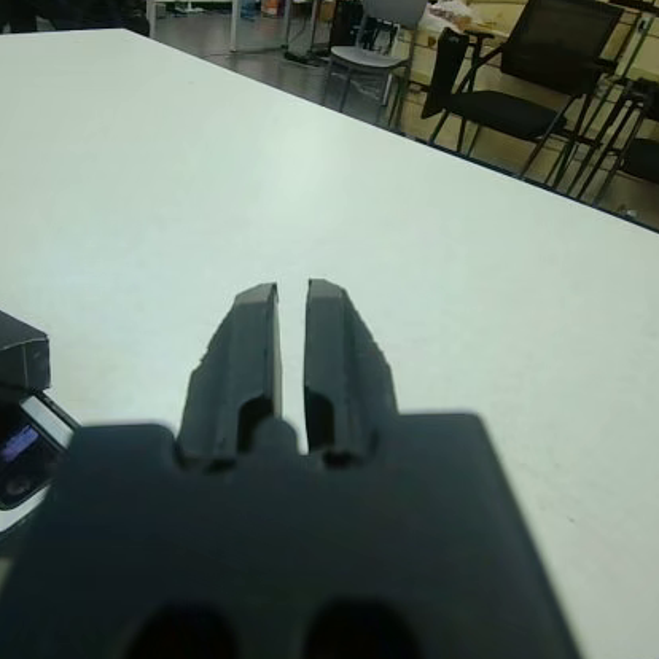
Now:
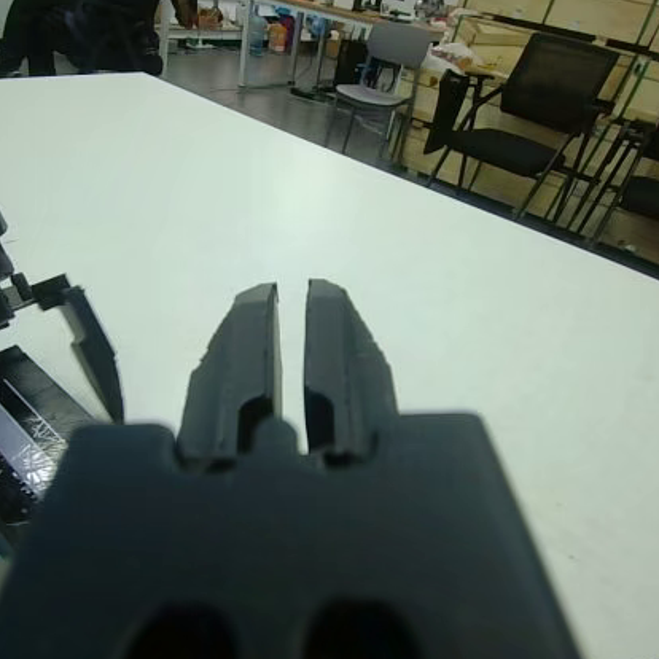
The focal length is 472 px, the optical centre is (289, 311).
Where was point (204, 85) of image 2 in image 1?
[194, 49]
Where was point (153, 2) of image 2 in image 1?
out of view
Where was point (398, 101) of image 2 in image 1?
[395, 62]
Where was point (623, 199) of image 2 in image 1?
[624, 163]
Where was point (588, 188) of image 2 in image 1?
[589, 152]
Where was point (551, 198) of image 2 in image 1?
[551, 162]
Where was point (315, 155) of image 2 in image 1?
[311, 119]
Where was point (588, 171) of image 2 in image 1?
[589, 134]
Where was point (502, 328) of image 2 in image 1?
[500, 289]
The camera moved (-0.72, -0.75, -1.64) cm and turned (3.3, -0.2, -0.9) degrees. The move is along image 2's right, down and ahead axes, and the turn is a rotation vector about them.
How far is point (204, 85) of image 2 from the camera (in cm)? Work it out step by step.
Same point in image 1: (194, 49)
Lens distortion: small
Without the rotation = (194, 49) rotated by (-3.3, 0.2, 0.9) degrees = (202, 82)
Disparity in y = 82 - 85 = -3 px, too small to triangulate
Depth ~ 340.6 cm
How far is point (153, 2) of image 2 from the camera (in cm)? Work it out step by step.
Same point in image 1: out of view, so can't triangulate
Depth ~ 203.3 cm
